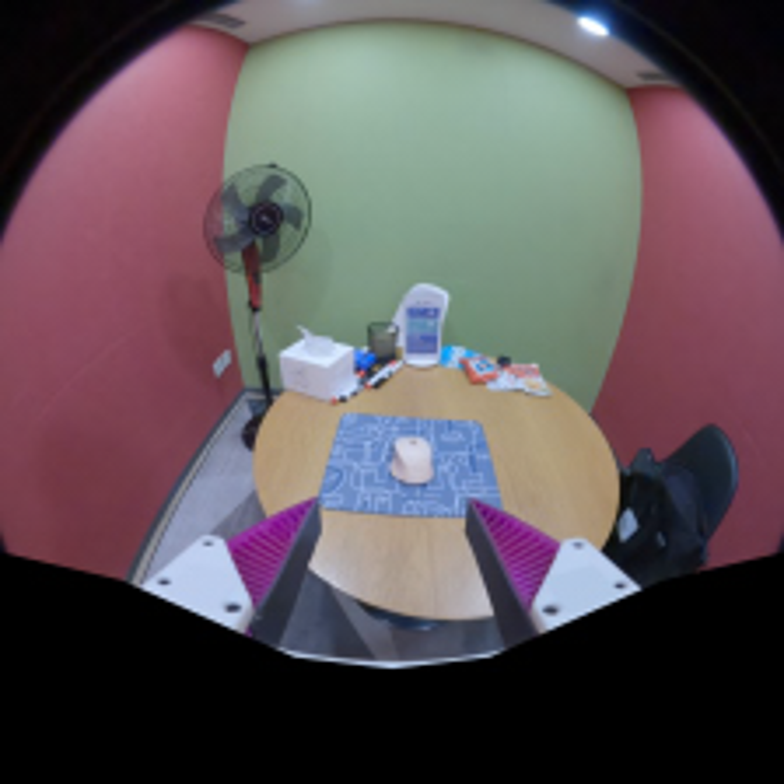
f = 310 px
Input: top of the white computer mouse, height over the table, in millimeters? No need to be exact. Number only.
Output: 47
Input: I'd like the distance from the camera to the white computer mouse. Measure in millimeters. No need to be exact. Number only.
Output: 496
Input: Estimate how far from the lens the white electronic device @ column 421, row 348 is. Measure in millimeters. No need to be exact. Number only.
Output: 839
